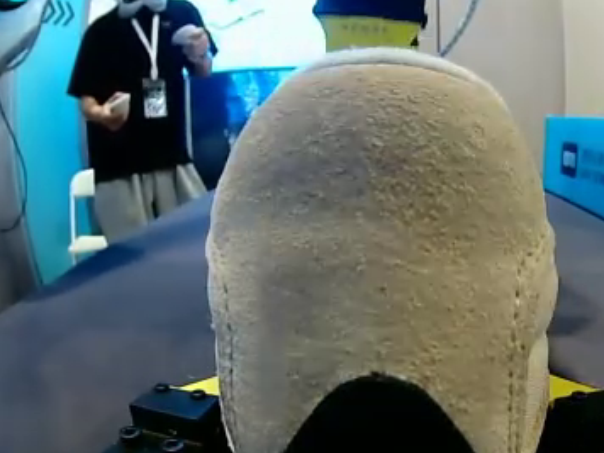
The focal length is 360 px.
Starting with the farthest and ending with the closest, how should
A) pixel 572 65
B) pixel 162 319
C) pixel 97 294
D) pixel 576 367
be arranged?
pixel 572 65 > pixel 97 294 > pixel 162 319 > pixel 576 367

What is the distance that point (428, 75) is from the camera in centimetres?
6.1

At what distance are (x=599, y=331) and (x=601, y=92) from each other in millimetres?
1904

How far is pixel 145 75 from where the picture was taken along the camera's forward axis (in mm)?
966

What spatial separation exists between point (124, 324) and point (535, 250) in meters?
0.247

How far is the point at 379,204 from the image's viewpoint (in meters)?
0.061

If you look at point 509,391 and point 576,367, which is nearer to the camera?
point 509,391

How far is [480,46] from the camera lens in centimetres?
148.7

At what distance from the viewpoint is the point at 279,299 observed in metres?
0.065

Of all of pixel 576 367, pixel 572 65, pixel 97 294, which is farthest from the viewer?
pixel 572 65

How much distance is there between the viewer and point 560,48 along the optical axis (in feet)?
4.110

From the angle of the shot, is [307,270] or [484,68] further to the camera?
[484,68]

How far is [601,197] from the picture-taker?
35.2cm

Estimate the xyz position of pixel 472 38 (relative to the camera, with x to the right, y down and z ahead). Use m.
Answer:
(0.814, -0.991, 1.500)

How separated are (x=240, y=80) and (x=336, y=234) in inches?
86.07

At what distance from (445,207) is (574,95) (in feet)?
6.180

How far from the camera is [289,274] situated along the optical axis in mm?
64

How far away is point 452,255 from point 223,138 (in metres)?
2.179

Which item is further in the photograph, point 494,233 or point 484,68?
point 484,68

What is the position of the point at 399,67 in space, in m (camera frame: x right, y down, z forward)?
(0.017, -0.031, 0.062)

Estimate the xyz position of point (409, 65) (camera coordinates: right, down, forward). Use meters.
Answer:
(0.019, -0.032, 0.062)

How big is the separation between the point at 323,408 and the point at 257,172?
45mm

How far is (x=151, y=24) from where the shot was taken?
92.8cm
